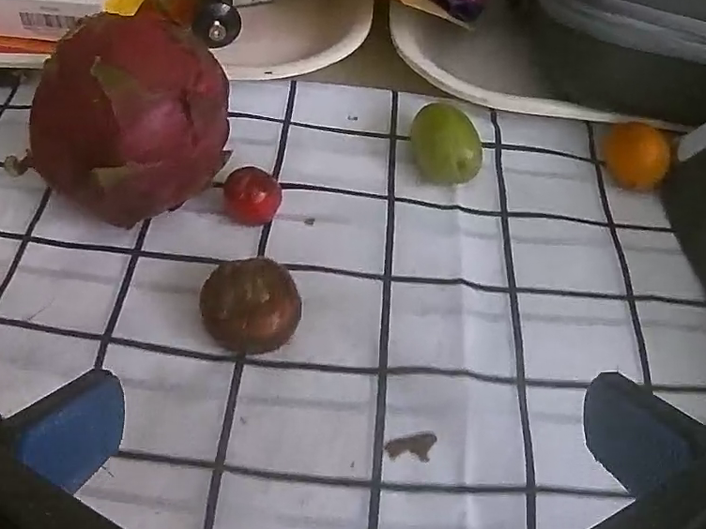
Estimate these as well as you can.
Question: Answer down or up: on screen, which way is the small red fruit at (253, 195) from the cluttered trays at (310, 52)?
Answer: down

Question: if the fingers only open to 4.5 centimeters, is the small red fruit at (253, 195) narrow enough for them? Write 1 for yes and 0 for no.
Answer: 1

